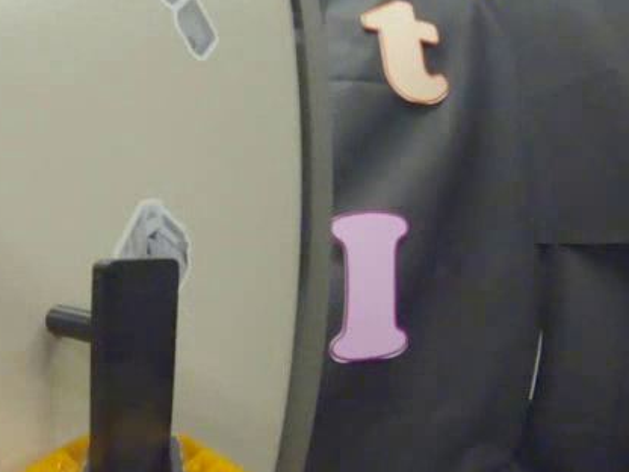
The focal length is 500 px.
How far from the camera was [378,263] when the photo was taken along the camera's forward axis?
77.5cm

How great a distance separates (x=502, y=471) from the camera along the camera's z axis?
903mm

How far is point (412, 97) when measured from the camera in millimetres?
815

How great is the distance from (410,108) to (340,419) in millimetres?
589

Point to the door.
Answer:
(123, 136)

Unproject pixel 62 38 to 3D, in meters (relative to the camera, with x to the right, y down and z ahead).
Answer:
(-0.073, -0.073, 0.125)

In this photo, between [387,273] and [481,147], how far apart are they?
0.334 meters

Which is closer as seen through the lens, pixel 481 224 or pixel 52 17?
pixel 52 17

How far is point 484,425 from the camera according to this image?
0.869m

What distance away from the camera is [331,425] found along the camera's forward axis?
0.731 m

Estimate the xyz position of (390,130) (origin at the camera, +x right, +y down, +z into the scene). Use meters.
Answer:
(0.138, -0.194, 0.799)

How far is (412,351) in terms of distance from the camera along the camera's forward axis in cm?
79.1

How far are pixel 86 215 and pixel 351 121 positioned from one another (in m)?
0.681

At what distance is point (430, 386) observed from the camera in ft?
2.648

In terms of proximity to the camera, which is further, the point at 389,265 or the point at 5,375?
the point at 389,265

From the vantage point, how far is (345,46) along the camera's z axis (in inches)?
30.57

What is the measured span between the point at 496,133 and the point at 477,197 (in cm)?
15.7
